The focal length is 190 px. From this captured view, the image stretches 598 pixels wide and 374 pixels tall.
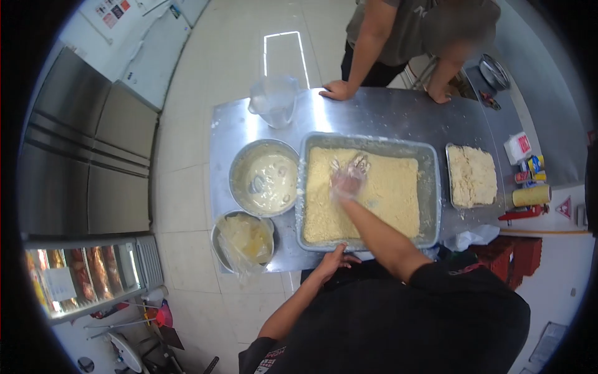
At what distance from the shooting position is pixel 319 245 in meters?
0.514

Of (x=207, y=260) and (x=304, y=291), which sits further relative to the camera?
(x=207, y=260)

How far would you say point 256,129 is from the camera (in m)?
0.700

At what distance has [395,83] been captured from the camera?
1.625 metres

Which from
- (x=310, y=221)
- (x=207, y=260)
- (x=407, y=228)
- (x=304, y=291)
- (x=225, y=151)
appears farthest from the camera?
(x=207, y=260)

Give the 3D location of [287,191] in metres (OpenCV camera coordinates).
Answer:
(-0.079, 0.013, 0.660)

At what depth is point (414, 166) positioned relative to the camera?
2.088 ft

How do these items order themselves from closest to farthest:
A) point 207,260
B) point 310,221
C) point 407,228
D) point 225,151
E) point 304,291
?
point 304,291, point 310,221, point 407,228, point 225,151, point 207,260

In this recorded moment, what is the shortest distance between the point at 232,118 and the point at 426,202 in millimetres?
800

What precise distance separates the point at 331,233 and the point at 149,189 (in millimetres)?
1987

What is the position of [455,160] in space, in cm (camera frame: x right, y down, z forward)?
(62.5, -12.1, 64.6)

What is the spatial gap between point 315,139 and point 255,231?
0.347 m

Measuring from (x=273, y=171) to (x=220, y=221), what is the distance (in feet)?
0.829

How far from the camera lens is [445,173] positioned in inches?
27.03

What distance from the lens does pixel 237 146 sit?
68.6 centimetres

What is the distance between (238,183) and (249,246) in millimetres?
211

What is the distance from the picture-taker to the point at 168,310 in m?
1.381

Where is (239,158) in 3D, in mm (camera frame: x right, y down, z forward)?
(-220, -92, 562)

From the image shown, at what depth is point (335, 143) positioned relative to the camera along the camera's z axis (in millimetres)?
576

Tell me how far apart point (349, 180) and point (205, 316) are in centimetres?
212.6

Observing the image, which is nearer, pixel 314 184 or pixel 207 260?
pixel 314 184

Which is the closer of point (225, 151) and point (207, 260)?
point (225, 151)

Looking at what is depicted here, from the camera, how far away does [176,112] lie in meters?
1.569
